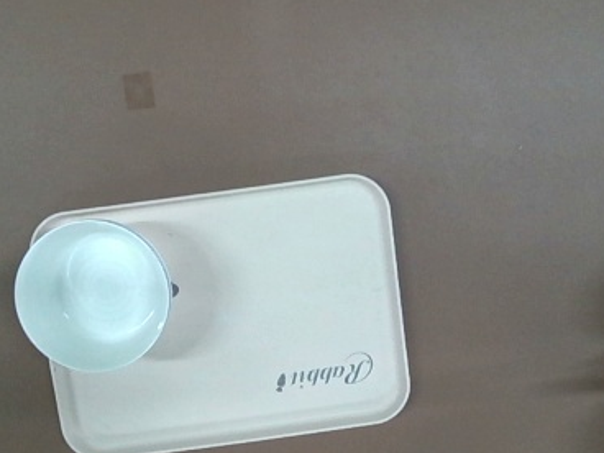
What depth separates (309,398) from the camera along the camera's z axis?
0.559 m

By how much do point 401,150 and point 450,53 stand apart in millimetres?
91

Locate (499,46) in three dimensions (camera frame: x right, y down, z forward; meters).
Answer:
(0.168, -0.152, 0.545)

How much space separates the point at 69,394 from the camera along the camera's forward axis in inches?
21.63

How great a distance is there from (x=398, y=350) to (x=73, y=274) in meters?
0.286

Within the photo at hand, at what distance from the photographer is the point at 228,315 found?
551 mm

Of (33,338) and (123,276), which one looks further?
(123,276)

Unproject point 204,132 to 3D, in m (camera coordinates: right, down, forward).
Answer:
(-0.083, -0.080, 0.539)

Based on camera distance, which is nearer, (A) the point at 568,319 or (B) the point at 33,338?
(B) the point at 33,338

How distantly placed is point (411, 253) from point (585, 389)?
0.204 m

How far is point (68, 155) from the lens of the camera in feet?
1.757

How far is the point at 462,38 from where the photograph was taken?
0.543 m

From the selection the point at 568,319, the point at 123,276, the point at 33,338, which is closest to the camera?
the point at 33,338

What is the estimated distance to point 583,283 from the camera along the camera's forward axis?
1.854ft

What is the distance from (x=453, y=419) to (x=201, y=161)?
320 millimetres

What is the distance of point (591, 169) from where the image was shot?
0.557m

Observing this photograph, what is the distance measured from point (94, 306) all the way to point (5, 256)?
91 mm

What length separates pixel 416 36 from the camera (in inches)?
21.29

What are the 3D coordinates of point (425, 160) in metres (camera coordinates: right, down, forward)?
(0.106, -0.057, 0.550)

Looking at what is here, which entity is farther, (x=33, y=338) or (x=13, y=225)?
(x=13, y=225)

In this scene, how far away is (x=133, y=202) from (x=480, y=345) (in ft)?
1.075

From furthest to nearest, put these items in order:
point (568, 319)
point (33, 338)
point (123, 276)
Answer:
point (568, 319) → point (123, 276) → point (33, 338)

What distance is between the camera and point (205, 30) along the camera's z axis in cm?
53.2
